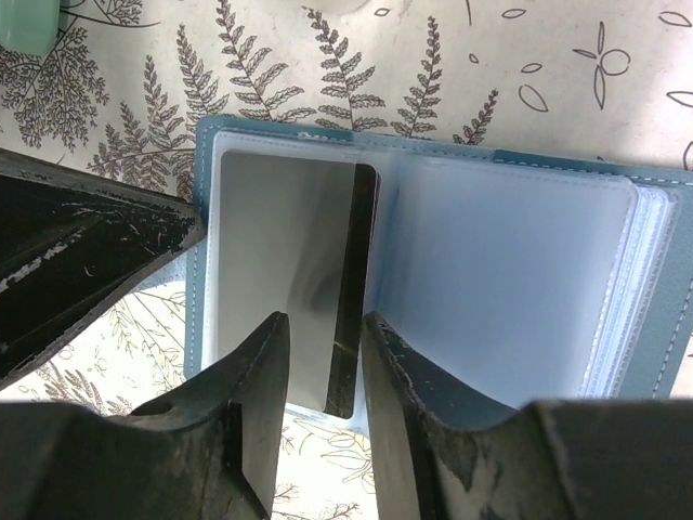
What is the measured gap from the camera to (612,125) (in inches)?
5.03

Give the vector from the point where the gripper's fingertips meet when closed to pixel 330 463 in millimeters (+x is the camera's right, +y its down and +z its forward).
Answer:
(1, 58, 30)

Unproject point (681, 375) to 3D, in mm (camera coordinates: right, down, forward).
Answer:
(94, 32, 134)

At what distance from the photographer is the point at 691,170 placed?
0.124m

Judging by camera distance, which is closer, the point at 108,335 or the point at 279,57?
the point at 279,57

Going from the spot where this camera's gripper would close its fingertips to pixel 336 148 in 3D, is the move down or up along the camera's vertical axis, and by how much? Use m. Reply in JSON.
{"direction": "up", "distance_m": 0.054}

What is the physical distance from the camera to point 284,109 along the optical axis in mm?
157

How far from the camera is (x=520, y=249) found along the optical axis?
0.135 meters

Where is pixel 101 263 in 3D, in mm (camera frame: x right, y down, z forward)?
(-76, 1, 141)

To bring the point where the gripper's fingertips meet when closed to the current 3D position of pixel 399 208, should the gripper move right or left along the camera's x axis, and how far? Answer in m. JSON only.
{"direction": "right", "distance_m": 0.023}

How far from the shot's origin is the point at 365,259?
0.474 feet

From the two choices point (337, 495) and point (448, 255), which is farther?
point (337, 495)

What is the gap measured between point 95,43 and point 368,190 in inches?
4.98

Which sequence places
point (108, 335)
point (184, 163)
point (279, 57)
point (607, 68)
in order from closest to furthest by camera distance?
point (607, 68) → point (279, 57) → point (184, 163) → point (108, 335)

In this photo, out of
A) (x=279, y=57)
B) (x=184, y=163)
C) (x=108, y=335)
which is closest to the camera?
(x=279, y=57)

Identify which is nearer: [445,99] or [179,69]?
[445,99]

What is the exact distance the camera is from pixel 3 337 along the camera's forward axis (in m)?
0.120

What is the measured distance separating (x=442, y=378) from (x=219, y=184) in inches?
4.06

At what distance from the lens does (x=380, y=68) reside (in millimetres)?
144

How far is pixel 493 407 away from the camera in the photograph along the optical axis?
0.248ft

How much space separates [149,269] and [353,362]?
73 mm

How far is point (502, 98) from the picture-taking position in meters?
0.135

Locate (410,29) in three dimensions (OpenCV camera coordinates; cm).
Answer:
(1.9, -6.8, 13.9)

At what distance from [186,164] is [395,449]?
13.9cm

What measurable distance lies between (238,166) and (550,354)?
113 millimetres

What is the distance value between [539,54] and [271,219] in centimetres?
9.1

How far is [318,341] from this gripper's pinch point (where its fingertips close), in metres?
0.009
